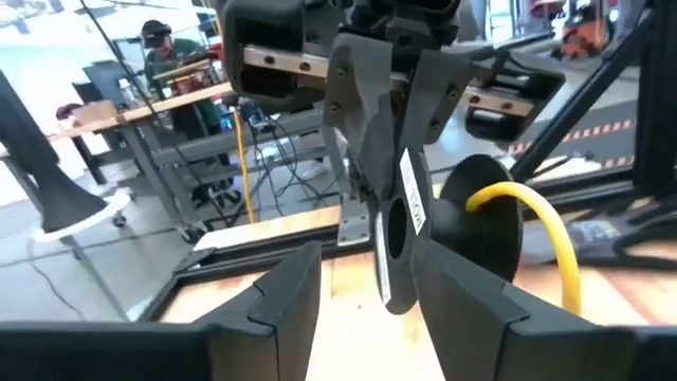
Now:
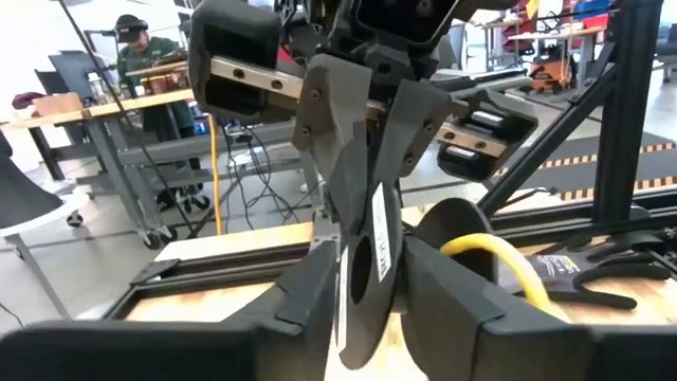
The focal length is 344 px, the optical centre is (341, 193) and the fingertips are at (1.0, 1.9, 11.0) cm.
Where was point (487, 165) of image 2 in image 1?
[515, 125]
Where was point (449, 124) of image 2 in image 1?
[473, 88]
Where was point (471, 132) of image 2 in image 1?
[496, 94]
